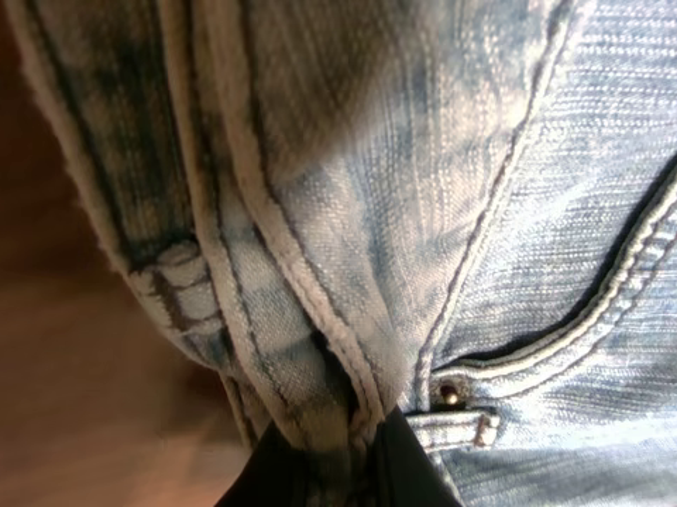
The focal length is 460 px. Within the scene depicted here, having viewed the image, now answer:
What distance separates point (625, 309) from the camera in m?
0.119

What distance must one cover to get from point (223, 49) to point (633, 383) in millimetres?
141

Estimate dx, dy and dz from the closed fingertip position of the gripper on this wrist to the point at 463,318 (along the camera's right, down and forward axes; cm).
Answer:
(2.9, -1.8, 1.6)

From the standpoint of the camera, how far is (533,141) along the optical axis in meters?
0.090

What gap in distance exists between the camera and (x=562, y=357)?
0.122 metres

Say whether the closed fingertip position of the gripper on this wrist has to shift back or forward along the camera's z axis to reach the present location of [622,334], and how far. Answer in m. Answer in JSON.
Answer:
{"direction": "forward", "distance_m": 0.027}

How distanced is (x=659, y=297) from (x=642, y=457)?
0.073m

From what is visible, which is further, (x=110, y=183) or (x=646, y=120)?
(x=646, y=120)

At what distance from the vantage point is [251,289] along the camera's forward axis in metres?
0.079

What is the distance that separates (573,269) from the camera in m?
0.112

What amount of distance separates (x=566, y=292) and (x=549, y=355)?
18 millimetres

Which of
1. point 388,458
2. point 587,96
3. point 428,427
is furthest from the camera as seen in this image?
point 428,427

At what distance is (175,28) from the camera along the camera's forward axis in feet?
0.212

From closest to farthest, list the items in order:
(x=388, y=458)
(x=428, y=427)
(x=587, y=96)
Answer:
(x=388, y=458) < (x=587, y=96) < (x=428, y=427)

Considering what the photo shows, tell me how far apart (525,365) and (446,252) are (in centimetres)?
4.6

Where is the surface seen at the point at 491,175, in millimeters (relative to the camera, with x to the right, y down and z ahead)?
(31, -16, 92)

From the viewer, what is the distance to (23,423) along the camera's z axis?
0.330 ft

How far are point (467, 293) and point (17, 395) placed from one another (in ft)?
0.328

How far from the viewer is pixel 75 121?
69 mm

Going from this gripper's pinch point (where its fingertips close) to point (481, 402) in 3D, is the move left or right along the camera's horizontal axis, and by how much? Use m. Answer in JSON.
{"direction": "right", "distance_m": 0.038}

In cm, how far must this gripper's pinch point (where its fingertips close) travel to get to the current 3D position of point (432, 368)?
3.1

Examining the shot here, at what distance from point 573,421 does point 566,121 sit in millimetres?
93

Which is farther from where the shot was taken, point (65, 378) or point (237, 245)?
point (65, 378)

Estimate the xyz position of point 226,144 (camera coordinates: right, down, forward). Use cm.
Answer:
(-1.7, -1.7, 7.2)

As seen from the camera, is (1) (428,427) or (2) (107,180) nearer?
(2) (107,180)

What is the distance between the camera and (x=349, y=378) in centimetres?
8.2

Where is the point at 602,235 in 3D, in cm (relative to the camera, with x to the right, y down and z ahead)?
(6.4, -0.4, 10.9)
